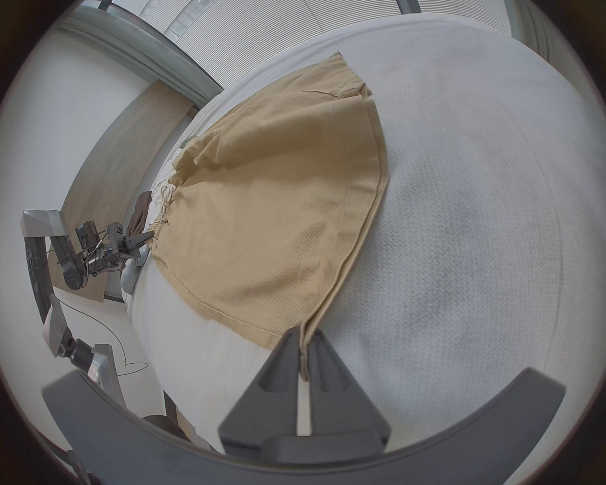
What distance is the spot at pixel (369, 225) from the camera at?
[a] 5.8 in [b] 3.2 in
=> b
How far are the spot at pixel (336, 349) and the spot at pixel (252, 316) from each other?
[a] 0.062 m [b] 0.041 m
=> a
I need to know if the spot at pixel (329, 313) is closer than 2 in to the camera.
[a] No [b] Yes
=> a
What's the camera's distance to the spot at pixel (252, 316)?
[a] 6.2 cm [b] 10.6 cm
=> b
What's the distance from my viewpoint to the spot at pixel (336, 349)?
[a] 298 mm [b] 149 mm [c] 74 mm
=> c
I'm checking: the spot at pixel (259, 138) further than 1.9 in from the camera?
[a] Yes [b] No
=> a
